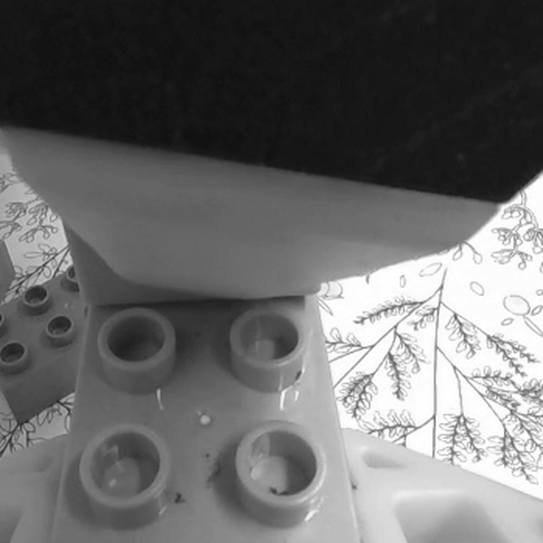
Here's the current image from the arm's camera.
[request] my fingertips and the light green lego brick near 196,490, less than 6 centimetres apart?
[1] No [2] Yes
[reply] [2]
